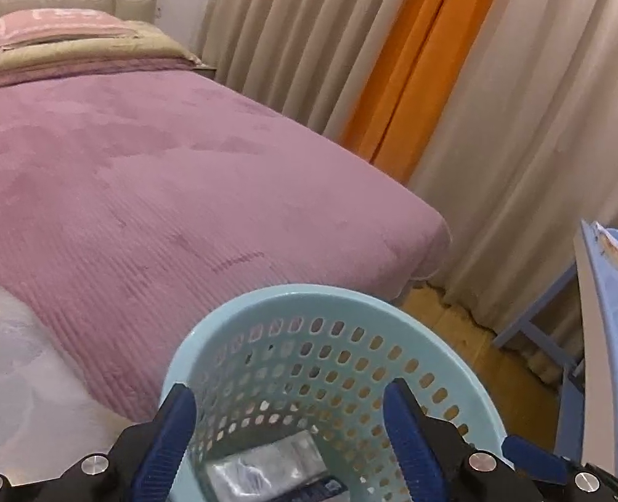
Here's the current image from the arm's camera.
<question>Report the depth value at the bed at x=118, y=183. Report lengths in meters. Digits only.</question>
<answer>0.66</answer>
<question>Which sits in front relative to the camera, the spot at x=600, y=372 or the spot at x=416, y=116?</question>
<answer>spot at x=600, y=372</answer>
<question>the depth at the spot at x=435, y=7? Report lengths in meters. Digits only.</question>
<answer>1.40</answer>
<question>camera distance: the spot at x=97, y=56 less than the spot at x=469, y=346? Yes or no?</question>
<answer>Yes</answer>
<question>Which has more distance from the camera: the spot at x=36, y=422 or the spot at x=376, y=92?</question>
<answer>spot at x=376, y=92</answer>
